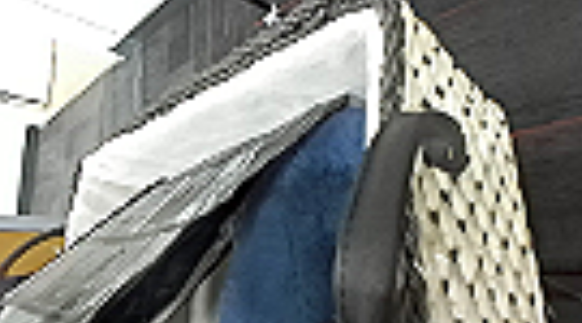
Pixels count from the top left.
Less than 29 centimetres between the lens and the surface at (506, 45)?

No.

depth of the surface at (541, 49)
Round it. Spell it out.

Sixty-seven centimetres.

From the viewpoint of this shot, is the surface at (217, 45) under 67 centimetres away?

No.

